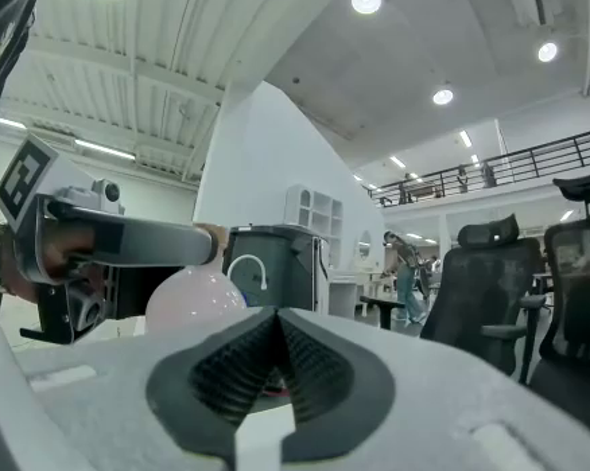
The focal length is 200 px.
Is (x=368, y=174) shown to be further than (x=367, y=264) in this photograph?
Yes

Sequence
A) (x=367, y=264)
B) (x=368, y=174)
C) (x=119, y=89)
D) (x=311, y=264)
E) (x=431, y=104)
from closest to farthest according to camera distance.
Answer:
(x=311, y=264) < (x=119, y=89) < (x=367, y=264) < (x=431, y=104) < (x=368, y=174)

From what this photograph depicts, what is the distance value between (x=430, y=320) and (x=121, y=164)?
552.7 centimetres

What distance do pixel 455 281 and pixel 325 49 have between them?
17.096ft

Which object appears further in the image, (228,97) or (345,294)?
(345,294)

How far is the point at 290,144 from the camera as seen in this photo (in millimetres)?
3017

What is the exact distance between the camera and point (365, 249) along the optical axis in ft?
13.362

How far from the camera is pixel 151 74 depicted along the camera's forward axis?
4.611 feet

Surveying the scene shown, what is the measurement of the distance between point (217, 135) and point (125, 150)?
3.423 meters

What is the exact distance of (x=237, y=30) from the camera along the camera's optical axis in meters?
1.168

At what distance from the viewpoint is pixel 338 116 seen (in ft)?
19.523

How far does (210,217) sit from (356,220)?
3081 millimetres

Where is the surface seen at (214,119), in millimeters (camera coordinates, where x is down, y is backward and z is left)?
(-1393, -2084, 950)

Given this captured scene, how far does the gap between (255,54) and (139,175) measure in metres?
3.992

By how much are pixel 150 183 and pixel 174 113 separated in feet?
7.680

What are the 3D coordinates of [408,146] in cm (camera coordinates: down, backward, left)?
(-281.2, -592.0, -379.0)

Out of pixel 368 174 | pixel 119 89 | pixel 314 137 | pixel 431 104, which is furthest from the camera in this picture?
pixel 368 174

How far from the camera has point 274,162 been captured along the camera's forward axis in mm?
2800

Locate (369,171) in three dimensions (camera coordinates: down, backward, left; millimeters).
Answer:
(-2730, -8486, -3317)

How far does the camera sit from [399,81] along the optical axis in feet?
13.778

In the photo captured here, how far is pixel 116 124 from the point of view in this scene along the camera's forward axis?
7.847ft

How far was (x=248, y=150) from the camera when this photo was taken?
2517mm

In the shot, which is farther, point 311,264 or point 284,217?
point 284,217
